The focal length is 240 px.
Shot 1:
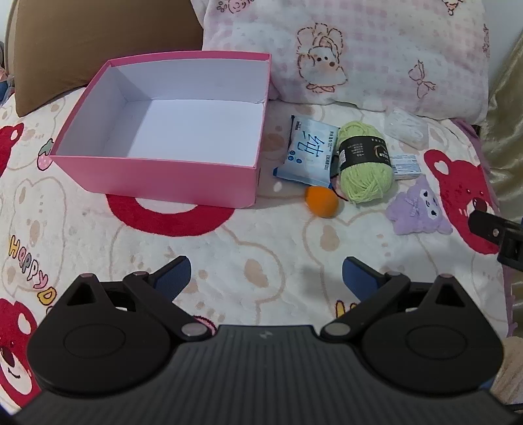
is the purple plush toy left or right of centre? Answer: Right
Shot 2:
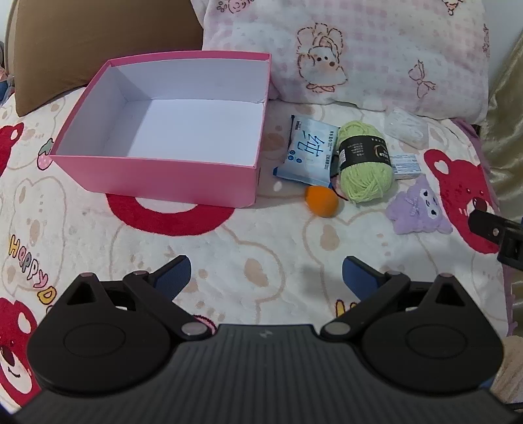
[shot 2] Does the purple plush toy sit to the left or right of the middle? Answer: Right
